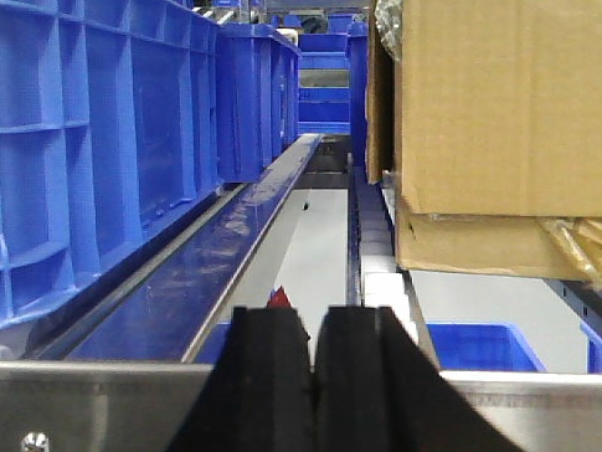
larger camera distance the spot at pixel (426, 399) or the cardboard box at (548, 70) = The cardboard box at (548, 70).
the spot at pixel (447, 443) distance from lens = 7.6 centimetres.
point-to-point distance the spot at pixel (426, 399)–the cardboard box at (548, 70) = 27.4 centimetres.
